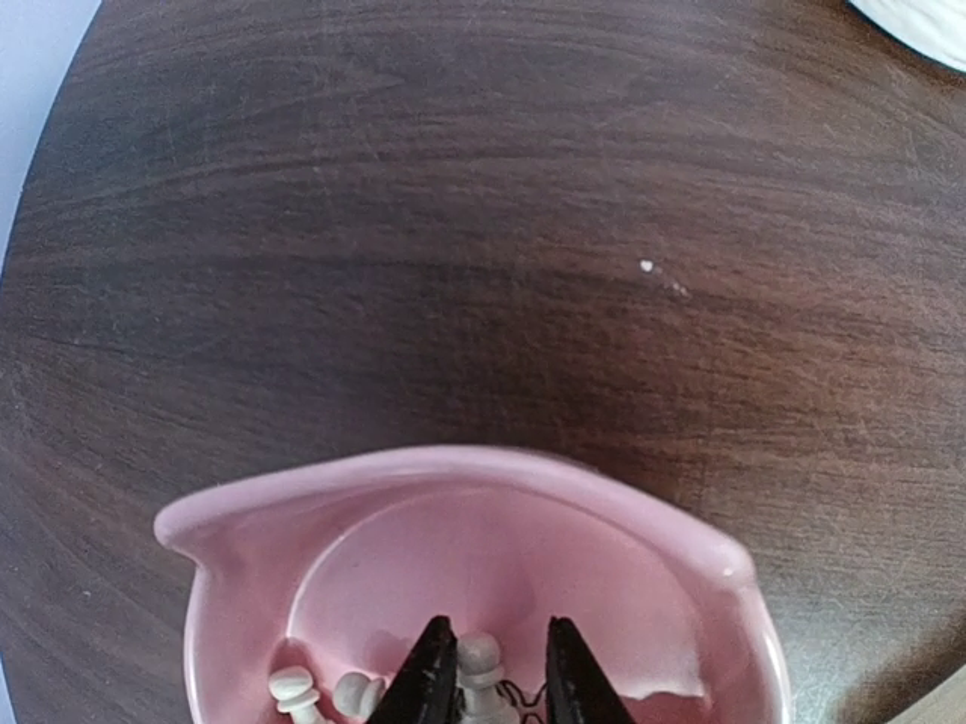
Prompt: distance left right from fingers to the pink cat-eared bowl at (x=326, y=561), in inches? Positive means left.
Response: 1.7

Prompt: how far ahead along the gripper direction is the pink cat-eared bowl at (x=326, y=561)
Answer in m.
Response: 0.021

